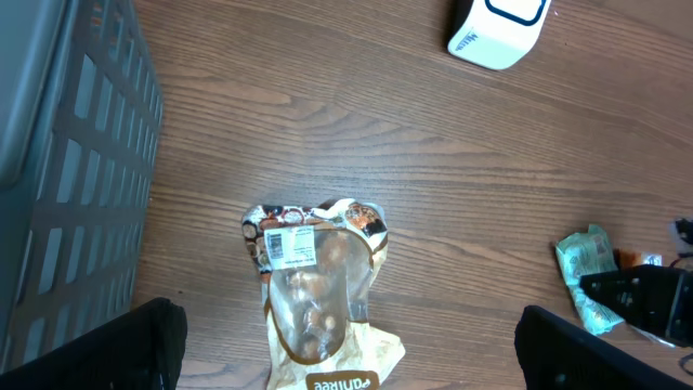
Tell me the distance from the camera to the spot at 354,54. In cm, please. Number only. 40.5
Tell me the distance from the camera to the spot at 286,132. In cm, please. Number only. 37.8
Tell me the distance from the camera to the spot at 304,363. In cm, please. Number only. 36.4
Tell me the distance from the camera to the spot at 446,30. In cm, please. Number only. 43.8
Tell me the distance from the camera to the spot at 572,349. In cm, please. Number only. 7.4
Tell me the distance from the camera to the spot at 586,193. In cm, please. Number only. 47.5
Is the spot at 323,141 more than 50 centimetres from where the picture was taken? no
